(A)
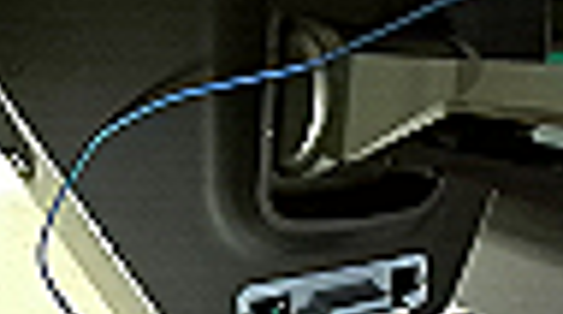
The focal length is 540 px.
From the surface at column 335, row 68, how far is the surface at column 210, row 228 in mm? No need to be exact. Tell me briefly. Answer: approx 161 mm
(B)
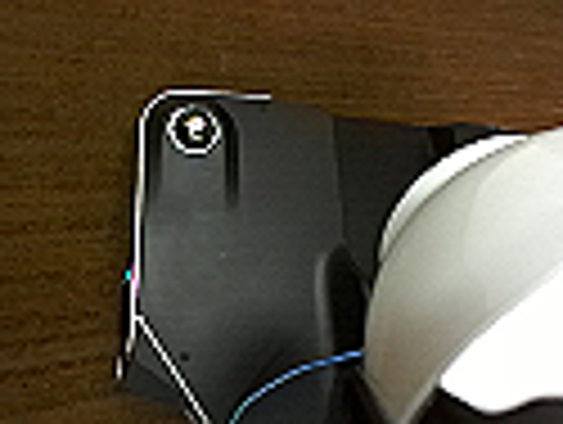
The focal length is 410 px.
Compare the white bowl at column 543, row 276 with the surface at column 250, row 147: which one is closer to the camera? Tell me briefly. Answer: The white bowl at column 543, row 276 sits closer.
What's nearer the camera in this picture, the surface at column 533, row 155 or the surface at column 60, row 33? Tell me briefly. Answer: It looks like the surface at column 533, row 155 is nearer.
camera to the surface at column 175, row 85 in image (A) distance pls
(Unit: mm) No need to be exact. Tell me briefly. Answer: Depth: 410 mm.
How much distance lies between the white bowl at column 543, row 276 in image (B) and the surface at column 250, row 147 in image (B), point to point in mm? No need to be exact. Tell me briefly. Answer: Best guess: 402 mm.
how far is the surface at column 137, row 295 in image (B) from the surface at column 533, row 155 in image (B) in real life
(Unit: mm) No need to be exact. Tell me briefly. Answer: Approximately 367 mm.
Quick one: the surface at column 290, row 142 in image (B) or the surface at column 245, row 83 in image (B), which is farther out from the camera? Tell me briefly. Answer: The surface at column 245, row 83 in image (B), by depth.
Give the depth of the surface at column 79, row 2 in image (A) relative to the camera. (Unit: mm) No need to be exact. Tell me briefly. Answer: Somewhere near 379 mm.
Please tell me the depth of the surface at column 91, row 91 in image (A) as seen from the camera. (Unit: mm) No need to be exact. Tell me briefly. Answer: Its depth is about 385 mm.
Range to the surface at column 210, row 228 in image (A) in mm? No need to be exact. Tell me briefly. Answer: Depth: 431 mm.
